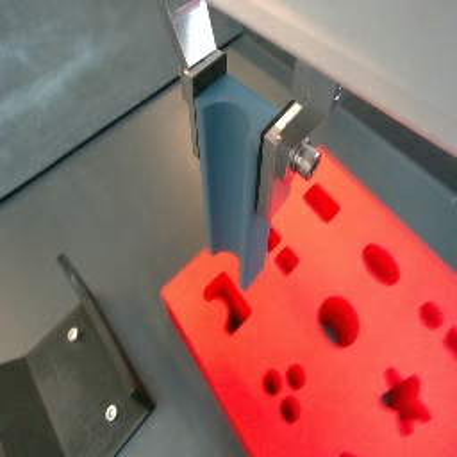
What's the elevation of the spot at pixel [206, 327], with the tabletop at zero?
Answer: 4.9 cm
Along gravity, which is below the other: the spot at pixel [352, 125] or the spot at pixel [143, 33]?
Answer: The spot at pixel [352, 125]
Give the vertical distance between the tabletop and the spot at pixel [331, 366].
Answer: 4.9 cm
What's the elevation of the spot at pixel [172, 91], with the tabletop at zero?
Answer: 0.0 cm
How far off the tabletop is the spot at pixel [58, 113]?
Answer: 3.4 cm
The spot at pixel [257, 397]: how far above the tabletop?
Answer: 4.9 cm
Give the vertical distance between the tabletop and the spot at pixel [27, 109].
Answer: 4.7 cm
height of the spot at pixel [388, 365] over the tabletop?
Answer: 4.9 cm
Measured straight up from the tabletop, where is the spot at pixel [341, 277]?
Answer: 4.9 cm
